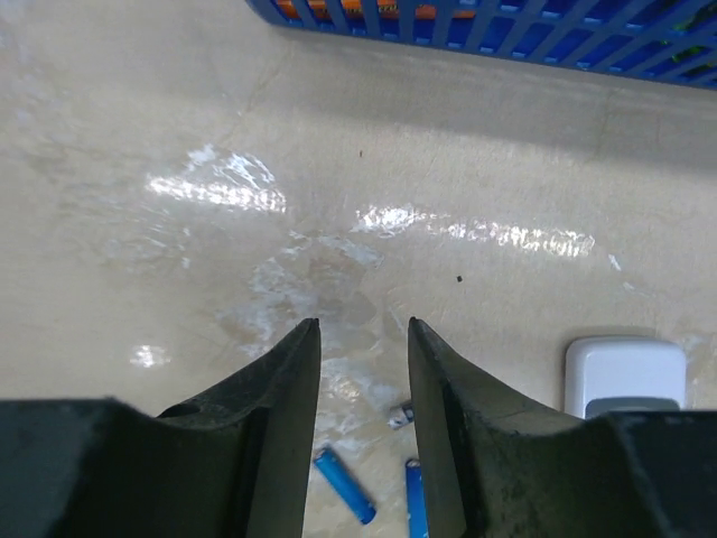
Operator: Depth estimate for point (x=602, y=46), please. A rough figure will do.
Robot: 19 cm
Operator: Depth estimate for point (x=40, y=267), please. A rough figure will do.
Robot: 23 cm
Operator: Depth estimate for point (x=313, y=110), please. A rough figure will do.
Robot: 22 cm
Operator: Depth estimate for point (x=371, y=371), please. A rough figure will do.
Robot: 23 cm
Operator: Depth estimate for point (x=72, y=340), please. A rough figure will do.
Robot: 23 cm
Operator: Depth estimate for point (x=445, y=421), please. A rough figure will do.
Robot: 8 cm
